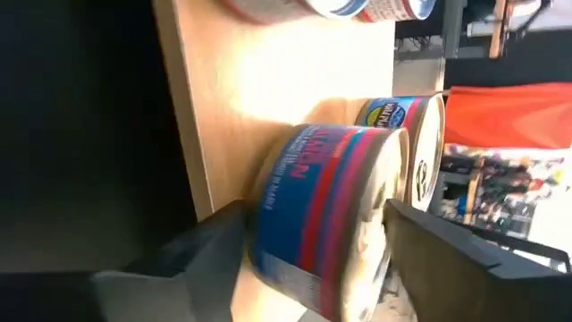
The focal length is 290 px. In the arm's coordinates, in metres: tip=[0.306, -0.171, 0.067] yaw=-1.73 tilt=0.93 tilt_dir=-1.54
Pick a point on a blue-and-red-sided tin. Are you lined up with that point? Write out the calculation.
Blue-and-red-sided tin: pixel (326, 227)
Going straight down, the gripper lands at: (318, 210)
Gap right in the picture ≈ -0.008 m (measured parallel to the ground, though from here the point appears right of the landing spot)
Gap up in the picture ≈ -0.001 m
Picture right, in the arm's axes = (cos(yaw), sin(yaw)) = (cos(-1.73), sin(-1.73)) = (-0.159, -0.987)
Picture up, in the arm's axes = (-sin(yaw), cos(yaw)) = (0.987, -0.159)
Move = gap right × picture right + gap up × picture up = -0.008 × (-0.159, -0.987) + (-0.001) × (0.987, -0.159) = (0.000, 0.008) m
Goal = tip + move = (0.306, -0.171) + (0.000, 0.008) = (0.306, -0.163) m
Length of the move = √(0.000² + 0.008²) = 0.008 m
Lined up (within 0.02 m)? 0.008 < 0.02, so yes
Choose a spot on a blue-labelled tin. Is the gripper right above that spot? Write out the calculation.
Blue-labelled tin: pixel (420, 147)
Going straight down, the gripper lands at: (318, 210)
Gap right in the picture ≈ 0.106 m
Gap up in the picture ≈ 0.013 m
Picture right, in the arm's axes = (cos(yaw), sin(yaw)) = (cos(-1.73), sin(-1.73)) = (-0.159, -0.987)
Picture up, in the arm's axes = (-sin(yaw), cos(yaw)) = (0.987, -0.159)
Move = gap right × picture right + gap up × picture up = 0.106 × (-0.159, -0.987) + 0.013 × (0.987, -0.159) = (-0.004, -0.107) m
Goal = tip + move = (0.306, -0.171) + (-0.004, -0.107) = (0.302, -0.278) m
Length of the move = √((-0.004)² + (-0.107)²) = 0.107 m
Lined up (within 0.02 m)? 0.107 ≥ 0.02, so no
